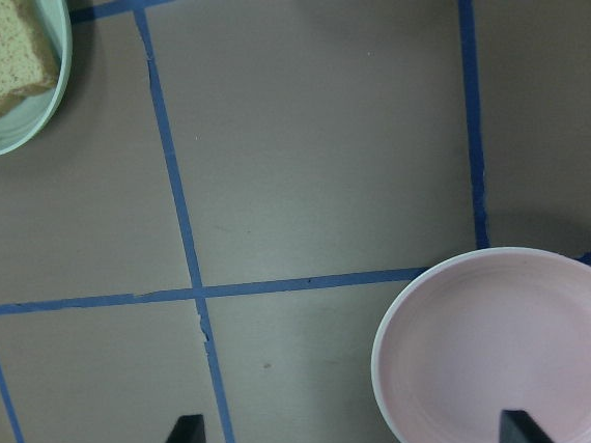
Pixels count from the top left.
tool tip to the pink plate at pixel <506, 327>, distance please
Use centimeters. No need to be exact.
approximately 26 cm
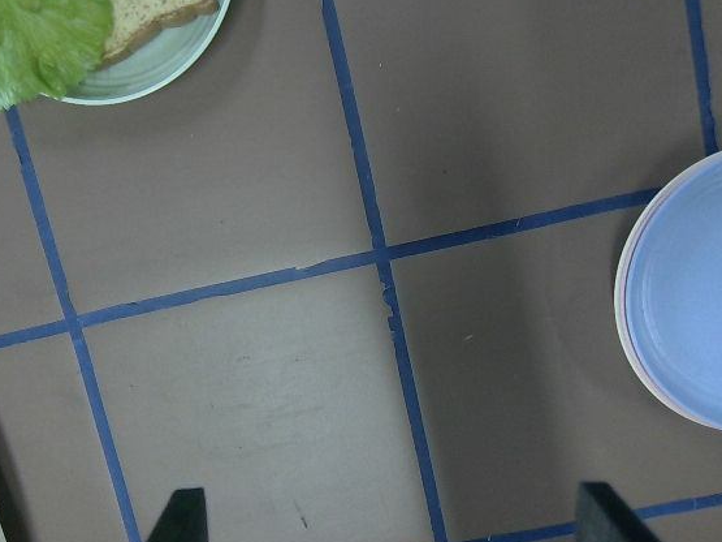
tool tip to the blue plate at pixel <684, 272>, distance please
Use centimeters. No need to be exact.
approximately 36 cm
